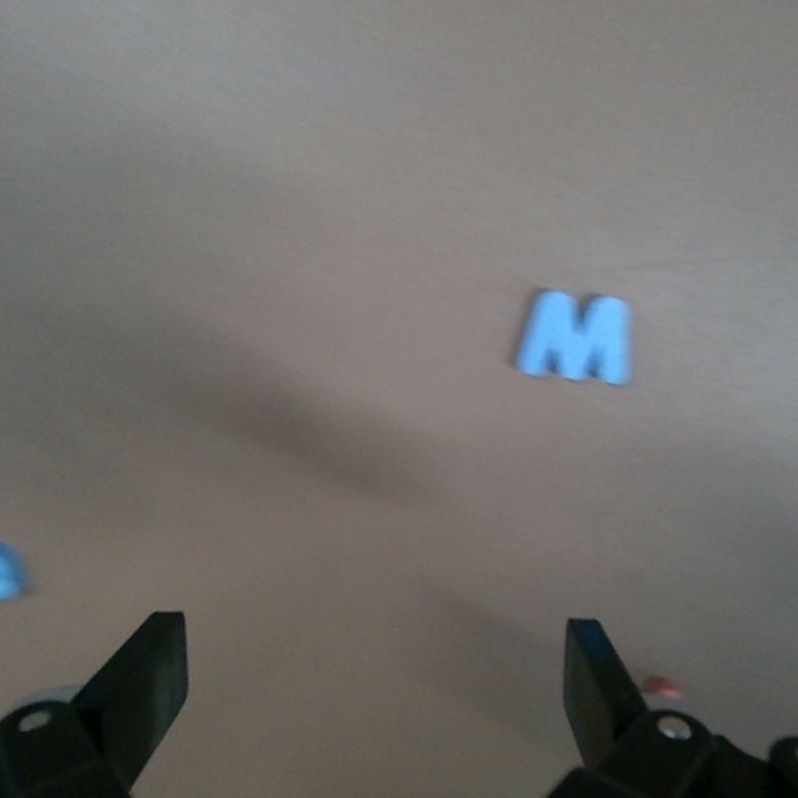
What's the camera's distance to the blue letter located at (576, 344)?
9.2 in.

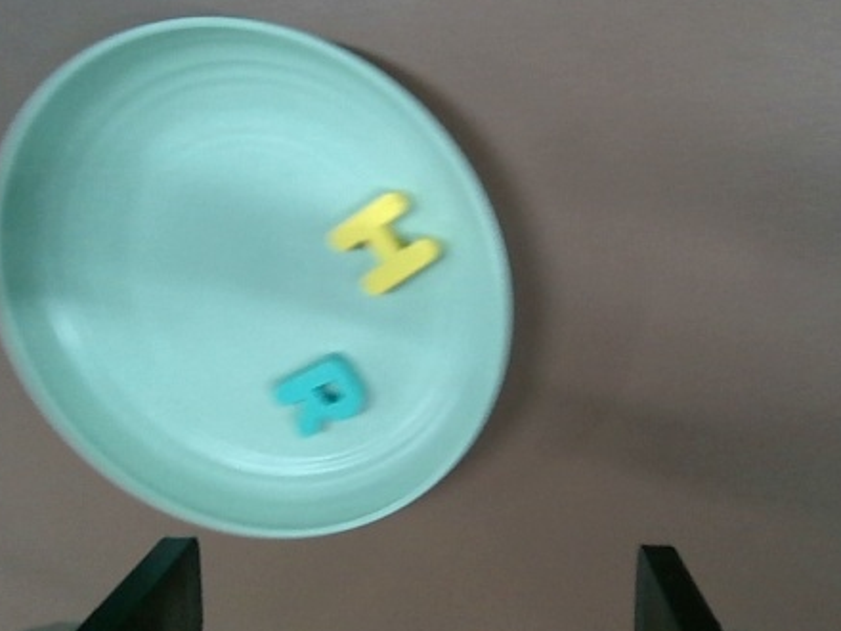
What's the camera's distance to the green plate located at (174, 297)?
11.8 in.

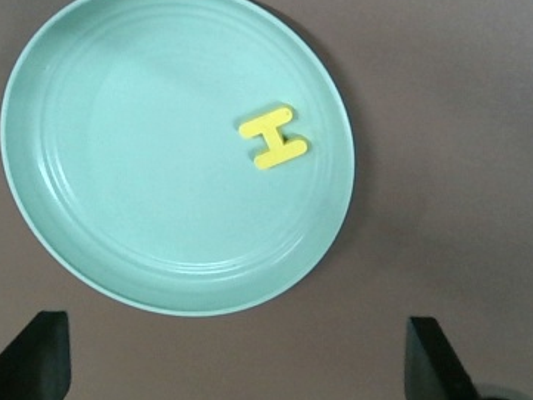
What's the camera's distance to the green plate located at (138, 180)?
13.7 in.

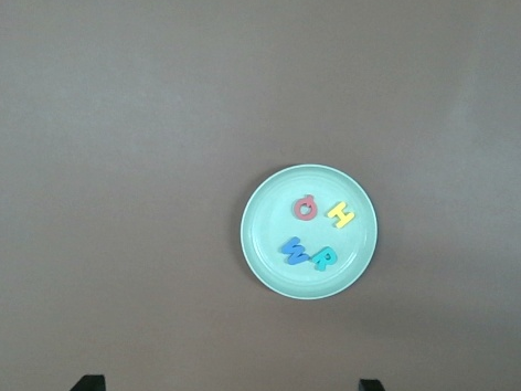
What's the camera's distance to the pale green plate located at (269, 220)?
25.3 in.

